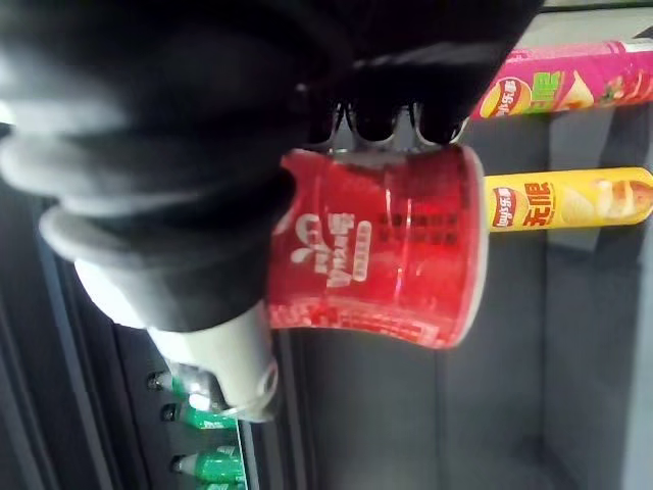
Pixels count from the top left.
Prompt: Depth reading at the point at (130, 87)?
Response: 1.6 in.

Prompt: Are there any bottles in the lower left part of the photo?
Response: Yes, there are.

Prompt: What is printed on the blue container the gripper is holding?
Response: The held container is red, not blue; it has white printing.

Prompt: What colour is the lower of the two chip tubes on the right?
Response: Yellow

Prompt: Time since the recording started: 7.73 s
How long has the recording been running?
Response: 7.73 s

